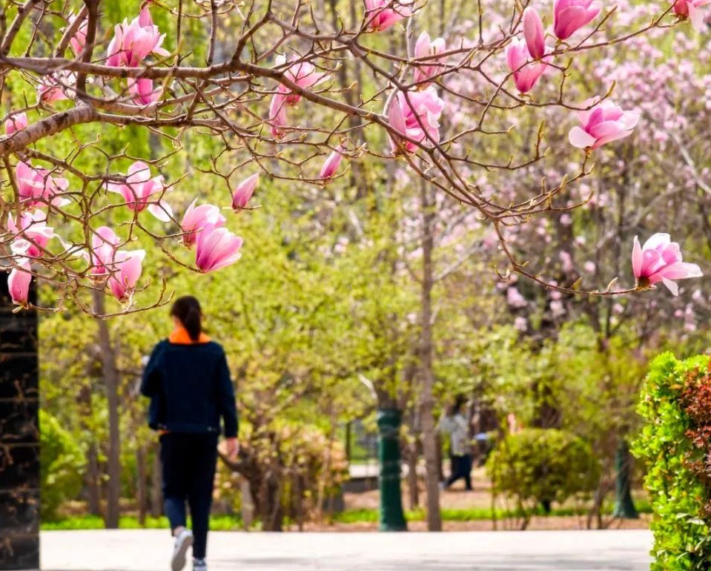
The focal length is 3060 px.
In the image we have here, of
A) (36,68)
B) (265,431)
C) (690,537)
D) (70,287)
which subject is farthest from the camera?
(265,431)

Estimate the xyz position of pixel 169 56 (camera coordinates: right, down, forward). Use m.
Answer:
(-0.42, -0.51, 6.87)

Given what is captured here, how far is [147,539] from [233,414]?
950 cm

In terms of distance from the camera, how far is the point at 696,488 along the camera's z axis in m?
13.4

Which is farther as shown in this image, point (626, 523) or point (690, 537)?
point (626, 523)

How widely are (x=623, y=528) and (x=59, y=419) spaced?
17.8 metres

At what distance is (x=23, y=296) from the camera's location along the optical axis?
940 cm

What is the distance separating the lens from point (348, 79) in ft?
145

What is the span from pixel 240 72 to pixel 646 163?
3621 centimetres

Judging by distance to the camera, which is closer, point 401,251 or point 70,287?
point 70,287

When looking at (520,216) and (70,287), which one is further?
(70,287)

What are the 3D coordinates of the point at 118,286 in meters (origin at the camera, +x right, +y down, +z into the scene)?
(-0.71, 0.00, 9.14)

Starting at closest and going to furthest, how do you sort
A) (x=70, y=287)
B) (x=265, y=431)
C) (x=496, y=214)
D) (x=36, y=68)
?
(x=36, y=68)
(x=496, y=214)
(x=70, y=287)
(x=265, y=431)

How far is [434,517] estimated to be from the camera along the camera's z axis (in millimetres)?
36719

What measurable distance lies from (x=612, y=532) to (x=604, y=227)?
1770cm

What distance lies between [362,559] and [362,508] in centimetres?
3111

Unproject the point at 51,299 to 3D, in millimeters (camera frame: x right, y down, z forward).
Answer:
(-4693, 223, 47205)

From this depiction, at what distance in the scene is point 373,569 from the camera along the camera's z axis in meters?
20.9

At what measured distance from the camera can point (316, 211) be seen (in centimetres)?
3766

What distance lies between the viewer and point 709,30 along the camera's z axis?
44.3 m

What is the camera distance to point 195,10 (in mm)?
32252

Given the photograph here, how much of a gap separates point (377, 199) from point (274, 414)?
7039 mm

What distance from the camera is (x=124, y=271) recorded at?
914 centimetres
